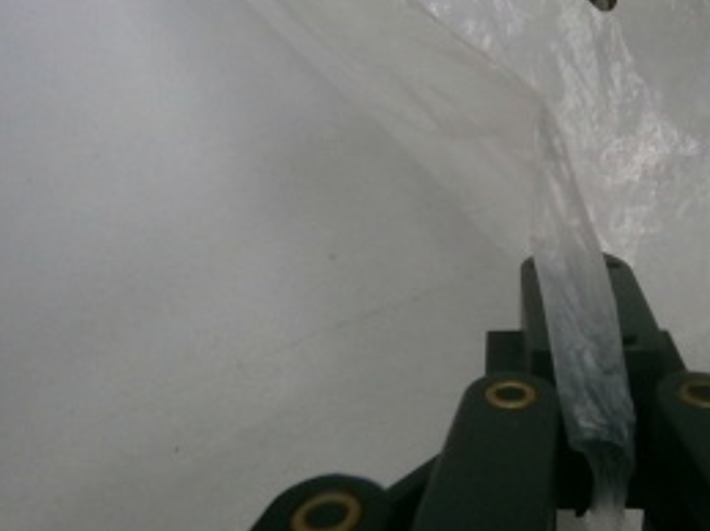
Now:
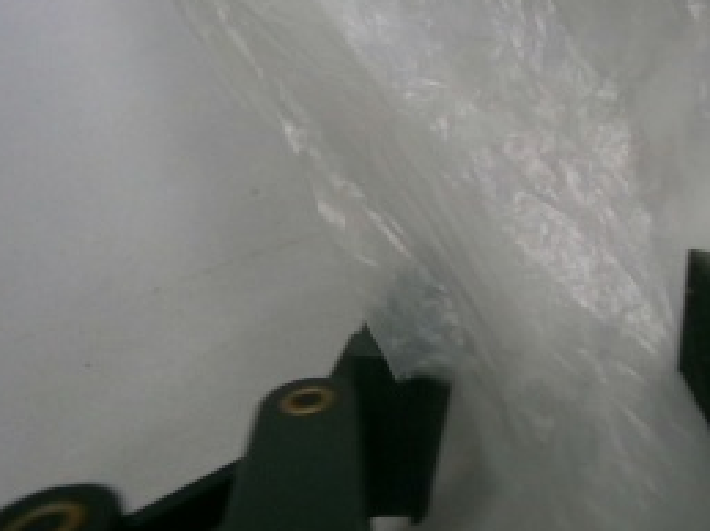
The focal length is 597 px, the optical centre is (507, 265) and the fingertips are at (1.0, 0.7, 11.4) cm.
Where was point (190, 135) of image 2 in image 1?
[260, 194]
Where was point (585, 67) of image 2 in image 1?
[665, 125]
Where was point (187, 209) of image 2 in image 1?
[265, 276]
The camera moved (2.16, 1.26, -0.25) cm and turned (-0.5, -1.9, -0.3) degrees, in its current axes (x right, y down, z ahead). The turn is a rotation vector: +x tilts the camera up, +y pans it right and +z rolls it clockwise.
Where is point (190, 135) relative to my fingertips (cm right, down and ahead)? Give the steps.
Same point in image 1: (260, 194)
Lens distortion: small
Corrected for the turn = (260, 194) rotated by (0.5, 1.9, 0.3) degrees = (283, 188)
Parallax in x = 283 - 190 = 93 px
Pixels from centre = 283 - 507 = -224 px
Depth = (focal length * move right - pixels from centre * move ahead) / parallax = (597 * 2.16 - (-224) * (-0.25)) / 93 = (1289.52 - 56) / 93 = 1233.52 / 93 = 13.3 cm
Right of the camera = (x - centre x) * depth / focal length = (190 - 507) * 13.3 / 597 = -7.1 cm
Down from the camera = (y - centre y) * depth / focal length = (135 - 265) * 13.3 / 597 = -2.9 cm
From the fingertips = (right, down, depth) - fingertips = (-7.1, -2.9, 13.3) - (1.0, 0.7, 11.4) = (-8.1, -3.6, 1.9) cm
Between the fingers? no
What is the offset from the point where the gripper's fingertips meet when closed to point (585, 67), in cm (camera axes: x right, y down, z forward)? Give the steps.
Same point in image 1: (665, 125)
Lens distortion: small
Corrected for the turn = (665, 125) rotated by (0.5, 1.9, 0.3) degrees = (687, 119)
Parallax in x = 687 - 585 = 102 px
Pixels from centre = 687 - 507 = 180 px
Depth = (focal length * move right - pixels from centre * move ahead) / parallax = (597 * 2.16 - 180 * (-0.25)) / 102 = (1289.52 - (-45)) / 102 = 1334.52 / 102 = 13.1 cm
Right of the camera = (x - centre x) * depth / focal length = (585 - 507) * 13.1 / 597 = 1.7 cm
Down from the camera = (y - centre y) * depth / focal length = (67 - 265) * 13.1 / 597 = -4.3 cm
From the fingertips = (right, down, depth) - fingertips = (1.7, -4.3, 13.1) - (1.0, 0.7, 11.4) = (0.7, -5.0, 1.7) cm
Between the fingers? no
